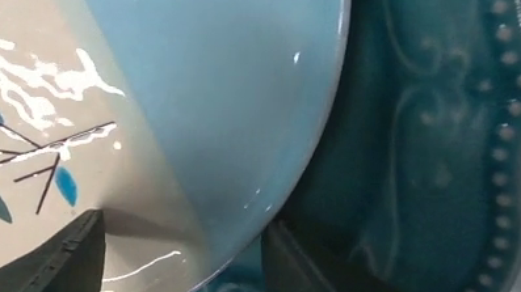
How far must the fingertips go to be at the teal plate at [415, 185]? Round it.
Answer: 7 centimeters
